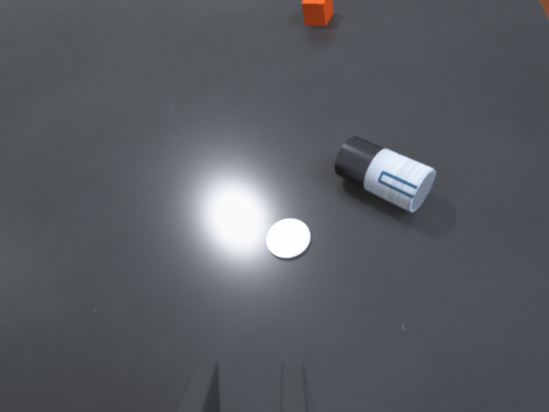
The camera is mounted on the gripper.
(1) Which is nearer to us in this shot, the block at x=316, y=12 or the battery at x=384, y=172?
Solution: battery
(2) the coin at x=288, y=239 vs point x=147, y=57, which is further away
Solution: point x=147, y=57
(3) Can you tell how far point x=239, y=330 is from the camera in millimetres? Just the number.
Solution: 203
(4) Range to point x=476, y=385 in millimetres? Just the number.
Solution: 166
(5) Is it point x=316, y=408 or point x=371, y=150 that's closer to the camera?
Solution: point x=316, y=408
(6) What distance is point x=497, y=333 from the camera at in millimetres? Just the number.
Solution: 176
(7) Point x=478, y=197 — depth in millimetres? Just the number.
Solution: 216
